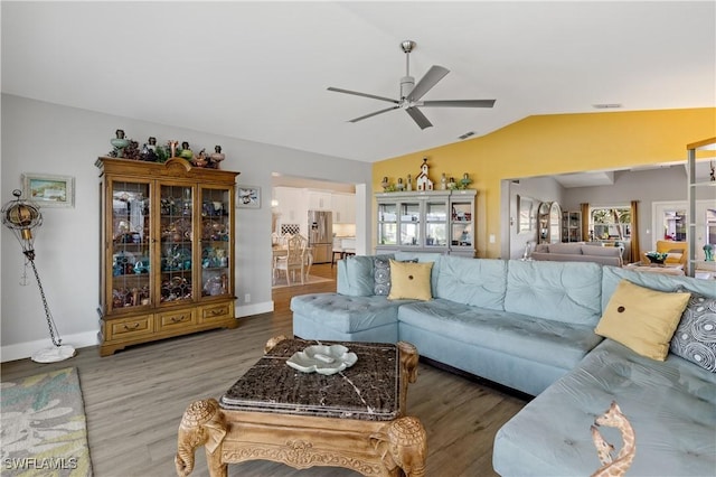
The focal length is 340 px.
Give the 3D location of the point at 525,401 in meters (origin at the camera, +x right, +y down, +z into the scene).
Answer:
(1.28, 1.24, 2.56)

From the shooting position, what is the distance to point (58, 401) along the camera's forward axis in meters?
2.53

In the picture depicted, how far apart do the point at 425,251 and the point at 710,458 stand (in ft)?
16.4

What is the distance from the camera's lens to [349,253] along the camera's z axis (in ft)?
37.3

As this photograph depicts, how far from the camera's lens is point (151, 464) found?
189cm

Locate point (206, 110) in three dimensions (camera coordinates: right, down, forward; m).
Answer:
(-1.78, -1.50, 3.93)

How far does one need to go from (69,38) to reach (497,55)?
339 cm

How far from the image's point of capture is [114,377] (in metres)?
2.96

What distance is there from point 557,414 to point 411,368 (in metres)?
0.98

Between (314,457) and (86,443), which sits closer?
(314,457)

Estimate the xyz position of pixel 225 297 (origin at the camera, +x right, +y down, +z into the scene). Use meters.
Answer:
(-1.71, 0.76, 4.33)

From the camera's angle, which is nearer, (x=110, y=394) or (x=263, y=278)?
(x=110, y=394)

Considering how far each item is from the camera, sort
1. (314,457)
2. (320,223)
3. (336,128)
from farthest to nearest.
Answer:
(320,223), (336,128), (314,457)

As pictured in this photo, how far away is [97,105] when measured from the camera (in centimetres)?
362

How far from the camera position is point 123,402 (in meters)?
2.55

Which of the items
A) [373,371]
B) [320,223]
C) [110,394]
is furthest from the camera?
[320,223]

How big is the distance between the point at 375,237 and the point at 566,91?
4135 millimetres

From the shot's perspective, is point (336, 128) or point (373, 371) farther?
point (336, 128)

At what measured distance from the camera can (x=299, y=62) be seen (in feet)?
10.2

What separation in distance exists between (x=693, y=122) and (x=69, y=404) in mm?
6704

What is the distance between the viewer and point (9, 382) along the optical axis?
2826 mm

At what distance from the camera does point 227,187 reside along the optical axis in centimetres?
435

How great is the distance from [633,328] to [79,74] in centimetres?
489
